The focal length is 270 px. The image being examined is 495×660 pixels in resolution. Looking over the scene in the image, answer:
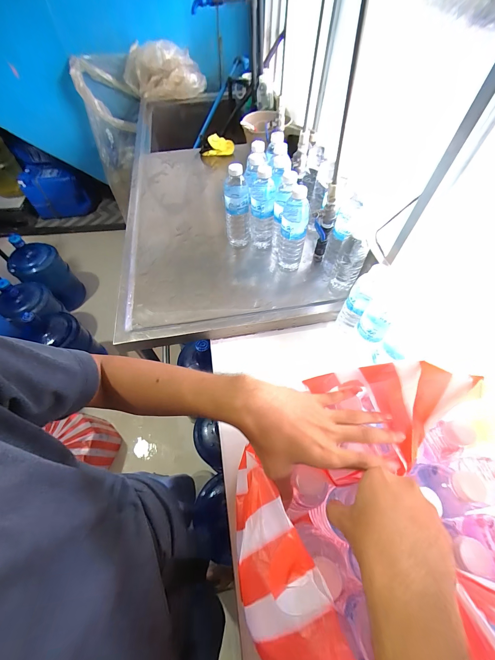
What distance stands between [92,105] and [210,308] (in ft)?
4.825

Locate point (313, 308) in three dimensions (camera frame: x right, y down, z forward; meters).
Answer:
(0.155, -0.050, 0.626)

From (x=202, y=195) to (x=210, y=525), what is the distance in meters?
1.065

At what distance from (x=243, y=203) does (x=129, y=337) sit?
1.350 feet

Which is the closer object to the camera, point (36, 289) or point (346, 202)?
point (346, 202)

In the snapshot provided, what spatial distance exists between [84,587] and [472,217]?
72.9 centimetres

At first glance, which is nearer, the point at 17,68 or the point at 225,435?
the point at 225,435

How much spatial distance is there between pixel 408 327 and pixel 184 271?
58.3 cm

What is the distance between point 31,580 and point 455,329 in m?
0.737

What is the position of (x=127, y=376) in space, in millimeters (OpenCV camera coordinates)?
(-143, 55, 316)

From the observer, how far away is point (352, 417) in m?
0.290

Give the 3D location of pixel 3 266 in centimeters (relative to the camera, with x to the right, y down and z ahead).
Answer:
(-125.4, -32.8, 136.2)

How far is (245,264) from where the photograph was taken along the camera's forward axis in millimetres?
735

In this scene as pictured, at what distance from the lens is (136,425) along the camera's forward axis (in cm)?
131.8

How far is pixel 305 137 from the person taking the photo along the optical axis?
0.669 meters

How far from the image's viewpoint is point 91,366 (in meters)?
0.324

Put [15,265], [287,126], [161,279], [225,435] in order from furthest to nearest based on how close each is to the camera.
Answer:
[15,265], [287,126], [161,279], [225,435]

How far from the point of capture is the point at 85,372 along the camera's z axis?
309 mm

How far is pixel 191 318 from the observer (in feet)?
2.049

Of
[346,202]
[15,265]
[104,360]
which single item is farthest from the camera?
[15,265]

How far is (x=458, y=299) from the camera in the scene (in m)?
0.556

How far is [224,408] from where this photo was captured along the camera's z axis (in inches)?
9.84
